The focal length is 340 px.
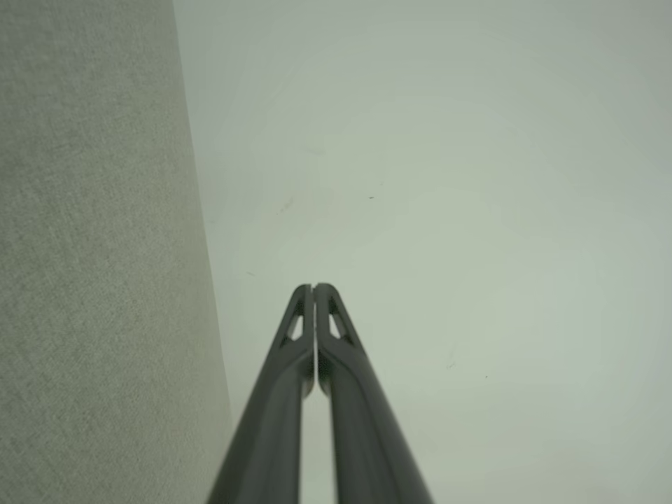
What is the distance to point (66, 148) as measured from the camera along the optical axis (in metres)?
0.155

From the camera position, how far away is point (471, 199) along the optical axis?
0.695 meters

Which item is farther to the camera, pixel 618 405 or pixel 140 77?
pixel 618 405

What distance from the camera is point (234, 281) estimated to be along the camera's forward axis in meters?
0.731

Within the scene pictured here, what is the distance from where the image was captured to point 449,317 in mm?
815

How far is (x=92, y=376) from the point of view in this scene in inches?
6.62

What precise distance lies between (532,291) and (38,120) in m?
0.885

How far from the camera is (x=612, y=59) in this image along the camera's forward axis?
602 mm

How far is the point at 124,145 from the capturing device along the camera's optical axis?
20.9 centimetres

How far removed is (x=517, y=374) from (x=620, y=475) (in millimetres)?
401

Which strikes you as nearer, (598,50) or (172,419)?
(172,419)

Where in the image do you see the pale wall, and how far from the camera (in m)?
[488, 211], 0.707 m

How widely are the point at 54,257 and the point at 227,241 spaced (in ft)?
1.803

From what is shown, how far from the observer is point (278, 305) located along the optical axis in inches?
30.04

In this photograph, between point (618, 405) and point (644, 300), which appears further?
point (618, 405)

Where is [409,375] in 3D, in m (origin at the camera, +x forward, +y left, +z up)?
(0.890, -0.192, -0.322)

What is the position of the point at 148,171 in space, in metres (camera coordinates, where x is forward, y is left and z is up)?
(0.238, 0.136, 0.059)

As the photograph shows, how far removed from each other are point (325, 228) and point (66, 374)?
0.567m
